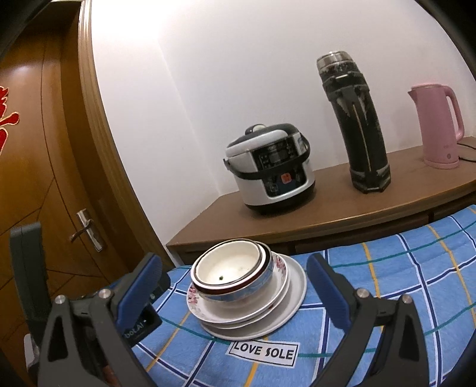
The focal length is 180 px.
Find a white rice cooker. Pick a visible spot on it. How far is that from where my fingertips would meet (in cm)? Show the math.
Where the fingertips would meet: pixel (234, 254), depth ~ 12.9 cm
White rice cooker: pixel (268, 160), depth ~ 39.1 cm
Forward = object depth - fingertip depth = 39.1 - 12.9 = 26.2 cm
Right of the fingertips ~ 7.9 cm
Down from the fingertips ~ -13.2 cm
Distance = sqrt(forward**2 + right**2 + down**2) = sqrt(26.2**2 + 7.9**2 + (-13.2)**2) = 30.4 cm
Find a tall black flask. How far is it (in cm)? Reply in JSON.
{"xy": [344, 84], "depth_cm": 26.2}
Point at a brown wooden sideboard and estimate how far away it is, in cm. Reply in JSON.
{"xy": [339, 215], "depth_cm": 31.9}
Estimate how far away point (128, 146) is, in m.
0.475
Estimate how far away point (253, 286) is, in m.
0.214
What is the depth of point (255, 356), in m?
0.175
